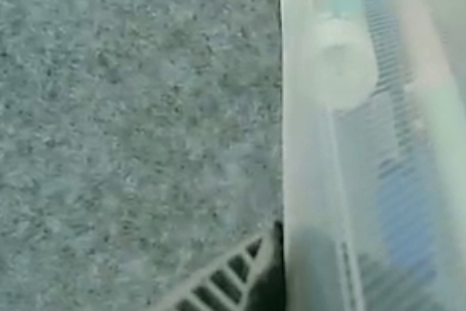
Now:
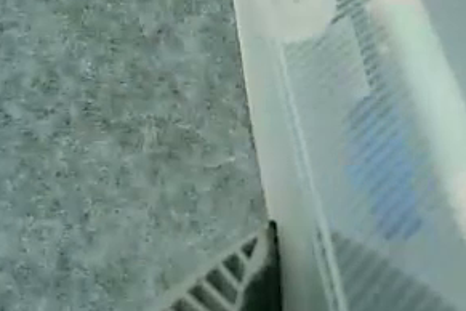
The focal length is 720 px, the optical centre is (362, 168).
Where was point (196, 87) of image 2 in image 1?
[234, 211]
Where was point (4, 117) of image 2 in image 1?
[43, 232]
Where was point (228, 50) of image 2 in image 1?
[267, 177]
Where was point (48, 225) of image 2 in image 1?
out of view
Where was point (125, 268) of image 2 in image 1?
out of view
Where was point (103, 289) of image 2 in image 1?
out of view
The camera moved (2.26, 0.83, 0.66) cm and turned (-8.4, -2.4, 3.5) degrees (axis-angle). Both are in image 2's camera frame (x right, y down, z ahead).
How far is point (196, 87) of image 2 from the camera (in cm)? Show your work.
Match in image 1: (234, 211)
Lens distortion: small
Without the rotation = (234, 211) rotated by (8.4, 2.4, -3.5) degrees = (264, 112)
Disparity in x = 264 − 196 = 68 px
Pixels from centre = 264 − 362 = -98 px
Depth = (focal length × move right − pixels from centre × move ahead) / disparity = (720 × 2.26 − (-98) × 0.66) / 68 = (1627.2 − (-64.68)) / 68 = 1691.88 / 68 = 24.9 cm
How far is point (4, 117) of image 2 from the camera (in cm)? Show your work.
Match in image 1: (43, 232)
Lens distortion: small
Without the rotation = (43, 232) rotated by (8.4, 2.4, -3.5) degrees = (81, 144)
Disparity in x = 81 − 4 = 77 px
Pixels from centre = 81 − 362 = -281 px
Depth = (focal length × move right − pixels from centre × move ahead) / disparity = (720 × 2.26 − (-281) × 0.66) / 77 = (1627.2 − (-185.46)) / 77 = 1812.66 / 77 = 23.5 cm
